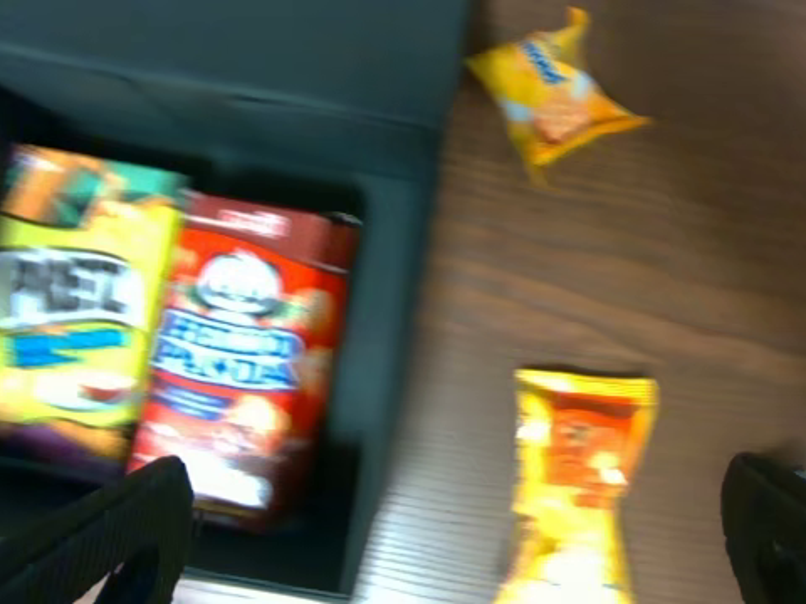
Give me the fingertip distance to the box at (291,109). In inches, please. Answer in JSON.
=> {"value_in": 6.5}
